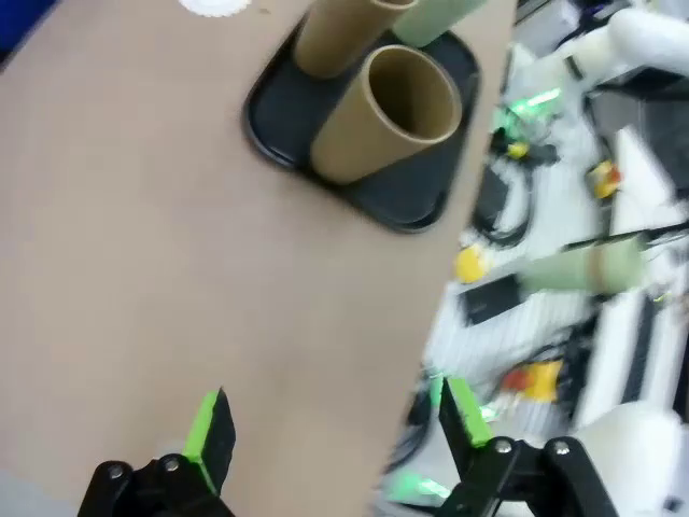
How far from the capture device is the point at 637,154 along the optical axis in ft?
3.010

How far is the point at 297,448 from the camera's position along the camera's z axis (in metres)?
0.370

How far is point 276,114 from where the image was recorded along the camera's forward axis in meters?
0.396

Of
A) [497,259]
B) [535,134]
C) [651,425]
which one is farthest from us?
[535,134]

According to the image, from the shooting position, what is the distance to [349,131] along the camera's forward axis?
0.304 metres

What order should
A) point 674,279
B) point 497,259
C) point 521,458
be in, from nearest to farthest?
point 521,458 < point 497,259 < point 674,279

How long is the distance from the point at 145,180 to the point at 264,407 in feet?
0.823

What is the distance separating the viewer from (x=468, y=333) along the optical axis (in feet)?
2.103

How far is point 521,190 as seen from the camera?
745 millimetres

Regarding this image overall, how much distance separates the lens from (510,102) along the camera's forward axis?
2.504 feet

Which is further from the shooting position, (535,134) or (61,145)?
(535,134)

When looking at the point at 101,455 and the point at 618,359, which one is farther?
the point at 618,359

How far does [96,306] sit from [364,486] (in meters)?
0.339

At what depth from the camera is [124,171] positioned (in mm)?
332

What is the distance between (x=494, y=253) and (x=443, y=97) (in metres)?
0.452

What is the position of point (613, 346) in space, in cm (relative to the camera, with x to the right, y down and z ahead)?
(62.7, 19.4, 73.7)

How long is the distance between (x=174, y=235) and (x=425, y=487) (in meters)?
0.523

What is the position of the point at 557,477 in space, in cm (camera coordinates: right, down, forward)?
(5.5, 5.5, 7.9)

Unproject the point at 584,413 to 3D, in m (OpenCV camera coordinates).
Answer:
(0.512, 0.319, 0.673)

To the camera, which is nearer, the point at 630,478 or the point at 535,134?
the point at 630,478

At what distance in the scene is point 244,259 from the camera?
372mm

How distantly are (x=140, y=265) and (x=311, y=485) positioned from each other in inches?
11.20

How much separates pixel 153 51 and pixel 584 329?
933 mm
